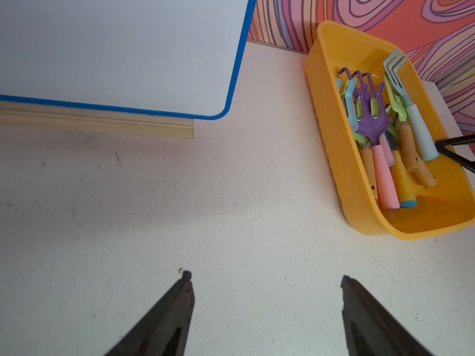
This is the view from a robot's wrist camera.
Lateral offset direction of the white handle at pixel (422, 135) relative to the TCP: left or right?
right
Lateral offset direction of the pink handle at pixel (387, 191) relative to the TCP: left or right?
right
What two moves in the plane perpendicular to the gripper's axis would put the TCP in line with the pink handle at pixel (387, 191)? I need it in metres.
0.200 m to the right and 0.089 m down
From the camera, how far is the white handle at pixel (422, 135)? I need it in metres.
0.390 m
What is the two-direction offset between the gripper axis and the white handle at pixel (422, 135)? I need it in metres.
0.297 m to the right and 0.029 m down
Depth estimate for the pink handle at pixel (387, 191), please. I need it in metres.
0.339 m
